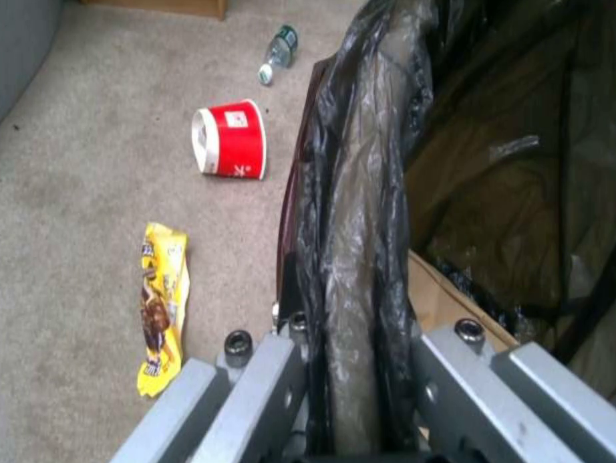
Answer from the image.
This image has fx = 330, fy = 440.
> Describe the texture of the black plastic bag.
The black plastic bag looks shiny and wrinkled.
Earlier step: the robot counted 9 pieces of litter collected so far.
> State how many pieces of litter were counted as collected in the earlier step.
The earlier step counted 9 pieces of litter collected.
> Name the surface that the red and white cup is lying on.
The red and white cup is lying on the grayish-beige floor.
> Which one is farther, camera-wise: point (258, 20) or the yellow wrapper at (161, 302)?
point (258, 20)
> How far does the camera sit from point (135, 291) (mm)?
485 mm
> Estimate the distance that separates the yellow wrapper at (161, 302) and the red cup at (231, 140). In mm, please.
243 mm
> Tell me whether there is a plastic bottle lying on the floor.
Yes, a plastic bottle is lying on the floor.
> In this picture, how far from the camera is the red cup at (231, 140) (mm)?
578 mm
